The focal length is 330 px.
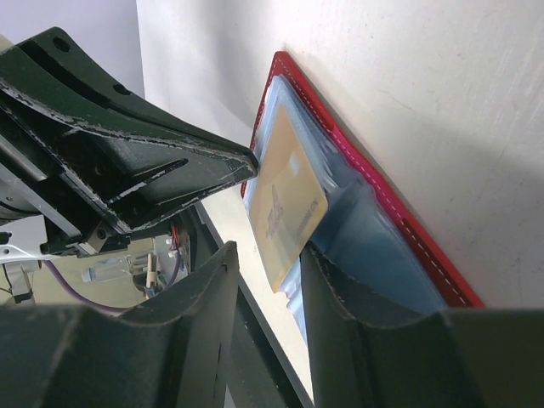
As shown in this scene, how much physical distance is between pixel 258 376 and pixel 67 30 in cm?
61.1

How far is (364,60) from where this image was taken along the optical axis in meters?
0.112

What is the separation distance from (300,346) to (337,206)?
0.106 meters

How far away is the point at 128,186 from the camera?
17.8cm

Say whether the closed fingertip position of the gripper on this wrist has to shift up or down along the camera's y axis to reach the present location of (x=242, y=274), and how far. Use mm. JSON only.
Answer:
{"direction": "down", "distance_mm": 35}

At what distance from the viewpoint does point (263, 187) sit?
0.177 meters

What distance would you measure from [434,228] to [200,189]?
0.124m

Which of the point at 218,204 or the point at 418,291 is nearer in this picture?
the point at 418,291

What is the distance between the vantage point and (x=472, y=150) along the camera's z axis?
0.277 feet

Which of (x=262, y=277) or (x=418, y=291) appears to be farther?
(x=262, y=277)

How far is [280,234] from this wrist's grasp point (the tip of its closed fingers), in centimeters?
1.2

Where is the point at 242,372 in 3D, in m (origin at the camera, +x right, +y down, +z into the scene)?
(-0.028, 0.150, 0.301)

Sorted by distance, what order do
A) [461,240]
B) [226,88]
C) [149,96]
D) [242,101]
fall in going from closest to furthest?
[461,240], [242,101], [226,88], [149,96]

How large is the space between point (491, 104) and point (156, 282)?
0.757m

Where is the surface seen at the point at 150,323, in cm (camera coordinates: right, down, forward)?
(-2.3, 2.1, 6.1)

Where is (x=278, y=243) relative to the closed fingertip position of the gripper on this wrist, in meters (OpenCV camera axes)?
(0.004, 0.000, 0.012)

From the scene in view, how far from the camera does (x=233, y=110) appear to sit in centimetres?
22.4

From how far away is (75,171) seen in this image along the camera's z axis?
16.0 cm

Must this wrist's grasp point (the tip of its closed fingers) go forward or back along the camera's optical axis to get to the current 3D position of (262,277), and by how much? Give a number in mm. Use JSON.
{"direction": "forward", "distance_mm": 80}

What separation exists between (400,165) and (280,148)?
62 millimetres

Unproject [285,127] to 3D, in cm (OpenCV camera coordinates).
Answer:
(0.5, -3.6, 14.9)

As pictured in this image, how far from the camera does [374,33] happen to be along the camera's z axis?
0.348ft

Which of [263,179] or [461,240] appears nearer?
[461,240]

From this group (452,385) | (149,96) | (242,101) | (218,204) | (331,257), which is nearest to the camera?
(452,385)

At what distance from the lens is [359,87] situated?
116mm

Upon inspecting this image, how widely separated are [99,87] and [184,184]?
6.2 centimetres

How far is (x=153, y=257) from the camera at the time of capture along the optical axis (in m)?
0.768
